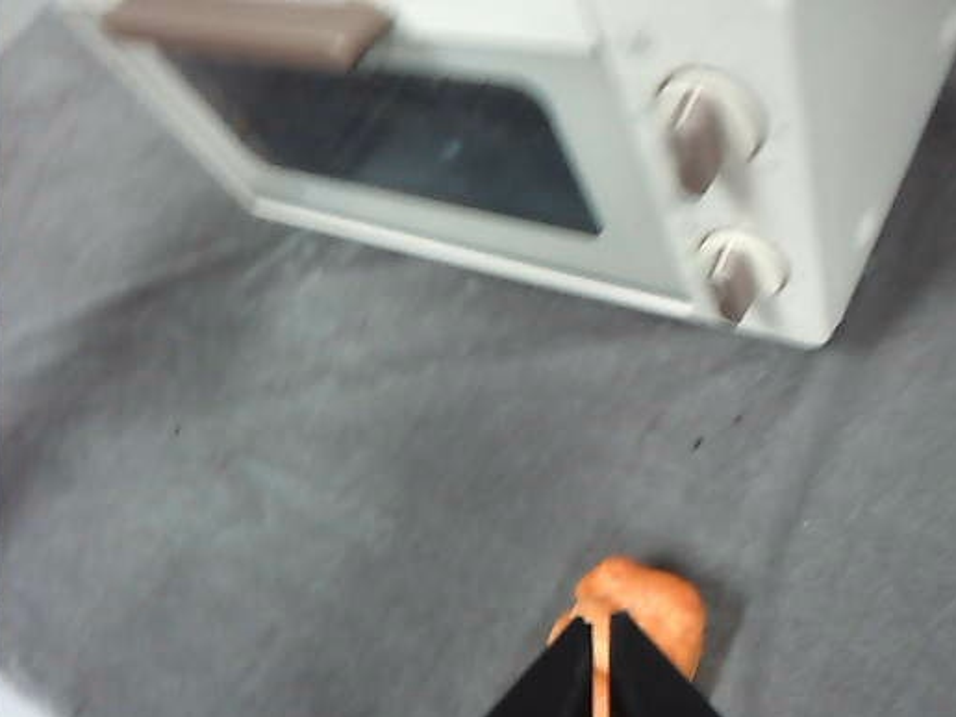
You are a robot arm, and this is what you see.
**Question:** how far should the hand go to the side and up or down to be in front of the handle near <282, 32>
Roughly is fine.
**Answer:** 0.11 meters to the left, then 0.10 meters up

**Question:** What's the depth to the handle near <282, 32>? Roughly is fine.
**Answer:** 0.29 meters

